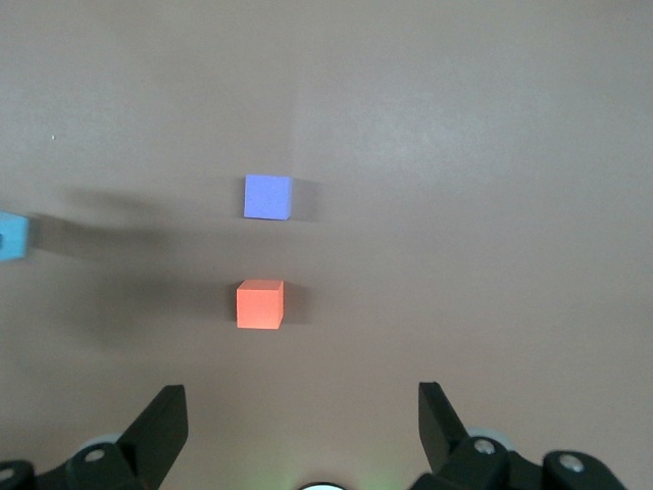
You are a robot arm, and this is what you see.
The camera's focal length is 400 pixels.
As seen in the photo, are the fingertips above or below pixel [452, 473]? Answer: Above.
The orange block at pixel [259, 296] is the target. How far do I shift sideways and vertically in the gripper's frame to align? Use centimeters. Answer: left by 9 and down by 6
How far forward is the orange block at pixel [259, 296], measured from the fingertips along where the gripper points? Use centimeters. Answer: 41
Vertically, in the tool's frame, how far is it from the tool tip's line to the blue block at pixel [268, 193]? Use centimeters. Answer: up by 9
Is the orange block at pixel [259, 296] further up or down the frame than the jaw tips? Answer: Up.
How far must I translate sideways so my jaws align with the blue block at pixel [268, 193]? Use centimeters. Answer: left by 7
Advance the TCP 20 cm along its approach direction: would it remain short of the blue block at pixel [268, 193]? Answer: Yes.
